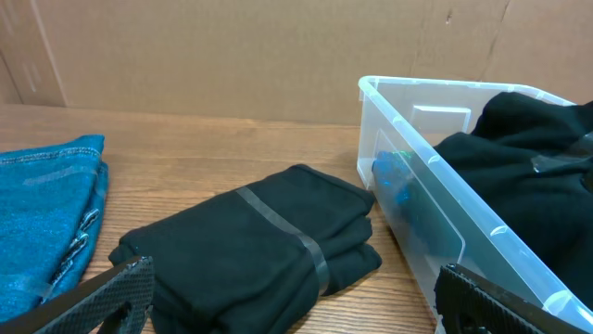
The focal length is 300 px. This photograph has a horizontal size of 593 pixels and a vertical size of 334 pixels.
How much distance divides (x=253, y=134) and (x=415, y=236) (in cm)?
34.7

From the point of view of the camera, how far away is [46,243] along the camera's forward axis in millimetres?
250

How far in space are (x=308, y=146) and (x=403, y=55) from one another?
250mm

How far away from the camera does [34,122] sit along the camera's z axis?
0.538m

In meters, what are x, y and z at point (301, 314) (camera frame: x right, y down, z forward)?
(0.003, 0.119, 0.242)

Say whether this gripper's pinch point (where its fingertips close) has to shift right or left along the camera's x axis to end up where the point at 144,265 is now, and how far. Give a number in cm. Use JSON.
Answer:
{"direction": "left", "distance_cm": 4.5}

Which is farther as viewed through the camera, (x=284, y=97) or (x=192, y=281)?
(x=284, y=97)

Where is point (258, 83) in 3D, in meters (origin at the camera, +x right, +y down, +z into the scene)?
(-0.076, -0.163, 0.579)

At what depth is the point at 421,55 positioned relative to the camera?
22.05 inches

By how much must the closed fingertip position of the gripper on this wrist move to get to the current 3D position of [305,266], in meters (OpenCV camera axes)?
(0.008, 0.049, 0.158)

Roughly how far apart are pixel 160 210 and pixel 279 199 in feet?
0.480

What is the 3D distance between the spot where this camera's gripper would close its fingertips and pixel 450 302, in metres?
0.047

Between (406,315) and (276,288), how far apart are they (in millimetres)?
124

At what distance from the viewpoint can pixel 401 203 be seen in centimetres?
32.0

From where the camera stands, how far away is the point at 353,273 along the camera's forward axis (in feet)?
0.918

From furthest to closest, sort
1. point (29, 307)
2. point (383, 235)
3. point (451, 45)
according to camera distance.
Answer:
point (451, 45) > point (383, 235) > point (29, 307)

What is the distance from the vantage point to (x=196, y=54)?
1.803ft

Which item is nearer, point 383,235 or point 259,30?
point 383,235

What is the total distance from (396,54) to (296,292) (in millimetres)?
482

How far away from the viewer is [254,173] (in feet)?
1.458

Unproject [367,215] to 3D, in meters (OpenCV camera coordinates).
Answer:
(0.087, 0.060, 0.376)

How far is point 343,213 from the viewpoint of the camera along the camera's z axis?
320 millimetres

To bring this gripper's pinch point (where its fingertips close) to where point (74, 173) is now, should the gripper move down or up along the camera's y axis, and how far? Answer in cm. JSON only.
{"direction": "up", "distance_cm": 2.7}

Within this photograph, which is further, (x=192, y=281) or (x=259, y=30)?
(x=259, y=30)

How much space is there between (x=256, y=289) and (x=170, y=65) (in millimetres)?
486

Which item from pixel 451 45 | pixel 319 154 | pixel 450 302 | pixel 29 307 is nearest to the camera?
pixel 450 302

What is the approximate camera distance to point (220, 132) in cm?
55.3
